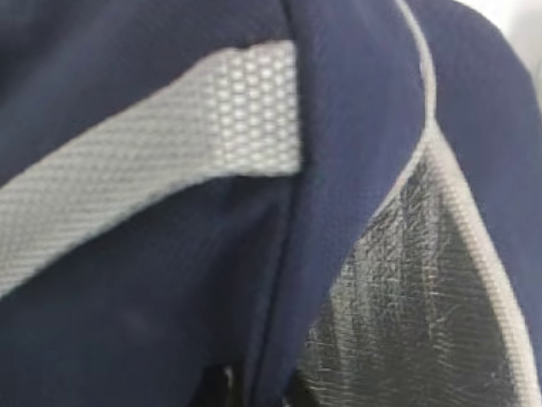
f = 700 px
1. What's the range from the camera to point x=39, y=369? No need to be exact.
12 centimeters
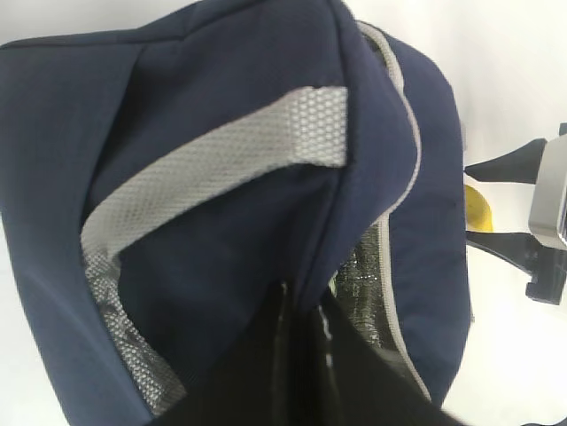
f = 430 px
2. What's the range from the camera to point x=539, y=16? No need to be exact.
41 centimeters
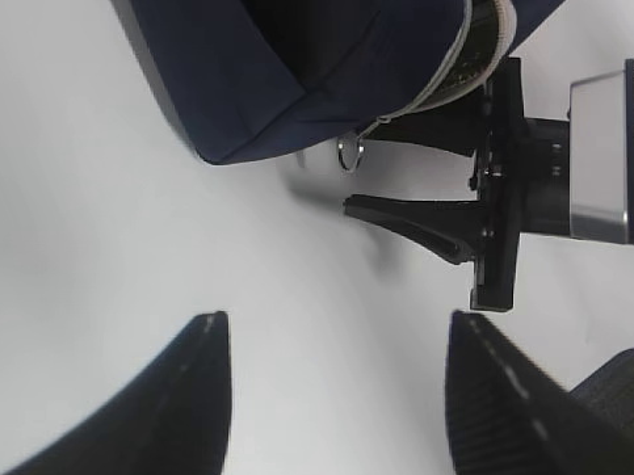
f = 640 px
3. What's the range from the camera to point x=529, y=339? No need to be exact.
43 centimeters
